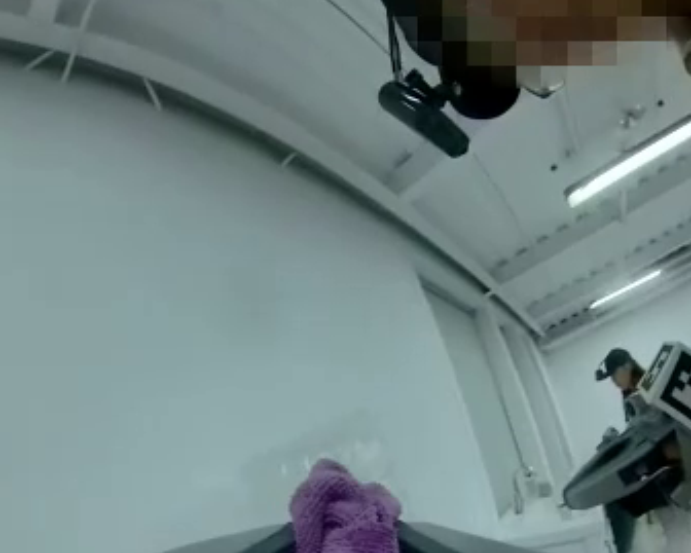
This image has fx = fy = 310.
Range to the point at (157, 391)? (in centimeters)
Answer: 56.3 centimetres
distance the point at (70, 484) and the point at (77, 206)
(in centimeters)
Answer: 69.5 centimetres
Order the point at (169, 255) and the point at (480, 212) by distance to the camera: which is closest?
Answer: the point at (169, 255)
